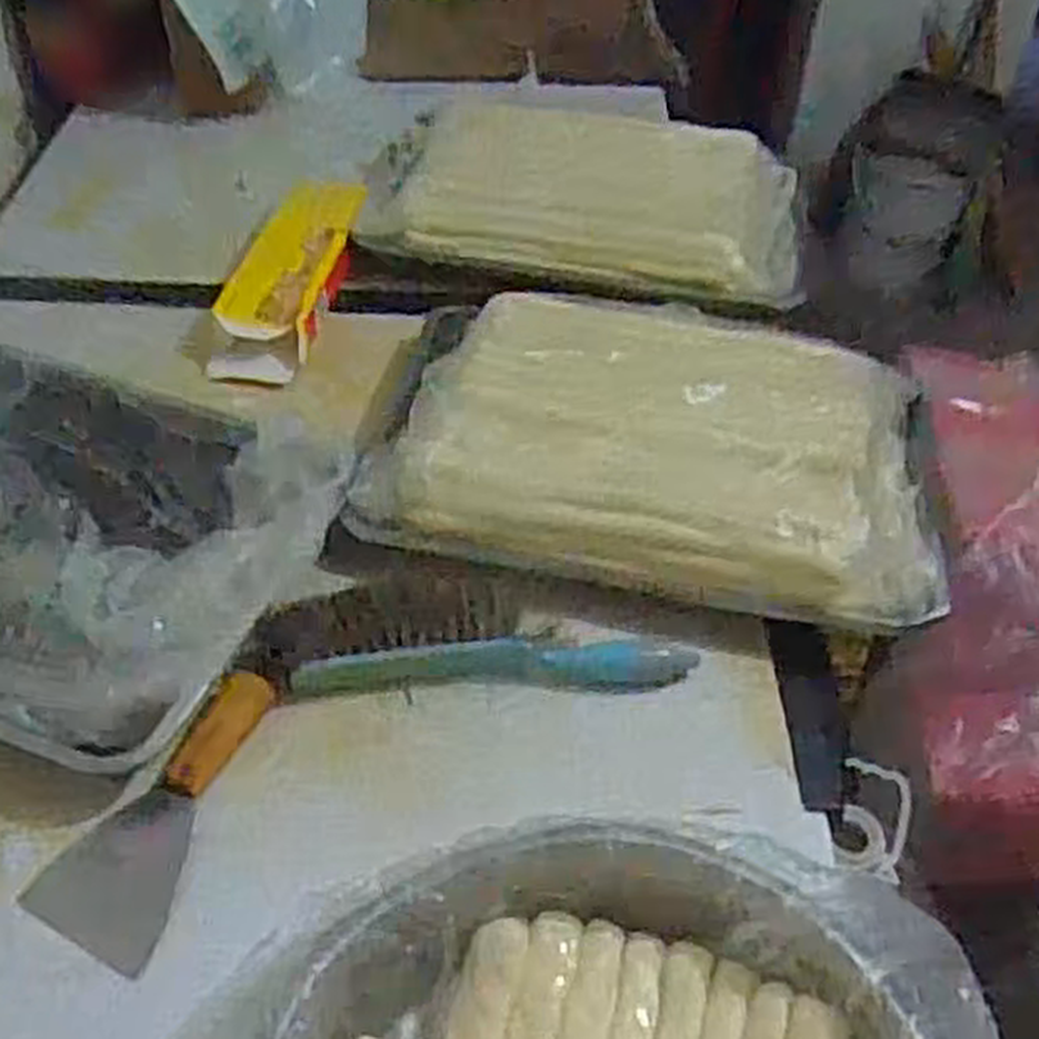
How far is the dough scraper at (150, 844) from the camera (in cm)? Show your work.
Opposite edges: (259, 674), (75, 945)
Physical size across the line of sight: about 21.9 cm
Size in the image = sqrt((259 - 75)^2 + (945 - 674)^2) = 328 px
Focal length: about 1110 px
Distance = focal length * physical size / size in the image = 1110 * 21.9 / 328 = 74.1 cm
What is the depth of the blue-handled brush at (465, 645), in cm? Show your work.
Opposite edges: (231, 663), (696, 651)
Physical size across the line of sight: about 35.6 cm
Size in the image = sqrt((696 - 231)^2 + (663 - 651)^2) = 465 px
Distance = focal length * physical size / size in the image = 1110 * 35.6 / 465 = 85.0 cm
